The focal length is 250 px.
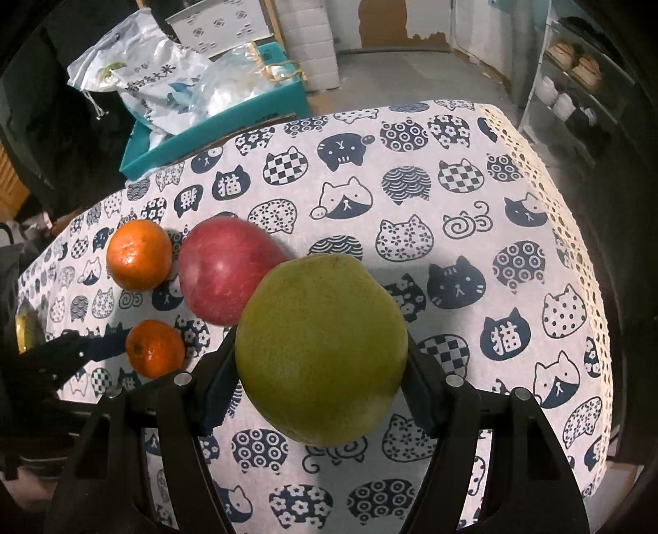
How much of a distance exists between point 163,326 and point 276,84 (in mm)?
354

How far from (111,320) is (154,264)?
0.346 feet

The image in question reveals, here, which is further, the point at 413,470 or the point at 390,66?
the point at 390,66

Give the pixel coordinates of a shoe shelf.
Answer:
(568,82)

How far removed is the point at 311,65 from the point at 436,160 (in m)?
0.911

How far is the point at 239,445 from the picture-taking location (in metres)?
0.137

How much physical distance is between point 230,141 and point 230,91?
0.680ft

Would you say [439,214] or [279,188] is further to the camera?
[279,188]

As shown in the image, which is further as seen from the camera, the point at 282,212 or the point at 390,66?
the point at 390,66

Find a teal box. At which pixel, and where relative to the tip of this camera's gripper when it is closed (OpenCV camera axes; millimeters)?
[214, 131], offset (-164, -248, 206)

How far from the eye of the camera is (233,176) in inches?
8.40

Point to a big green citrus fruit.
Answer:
[320,349]

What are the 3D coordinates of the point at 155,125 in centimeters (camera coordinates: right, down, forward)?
(-31.2, -26.9, 35.7)

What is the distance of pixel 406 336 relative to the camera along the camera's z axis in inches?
3.33

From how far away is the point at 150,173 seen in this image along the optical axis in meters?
0.350

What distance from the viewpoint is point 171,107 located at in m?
0.348

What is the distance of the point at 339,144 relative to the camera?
0.645ft

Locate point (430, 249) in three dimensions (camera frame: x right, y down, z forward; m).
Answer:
(0.079, -0.011, 0.166)

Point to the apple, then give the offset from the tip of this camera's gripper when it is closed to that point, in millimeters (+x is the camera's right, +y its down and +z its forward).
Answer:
(230, 271), offset (-50, -33, 8)

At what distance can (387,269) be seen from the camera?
170 millimetres

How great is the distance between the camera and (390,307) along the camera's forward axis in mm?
82
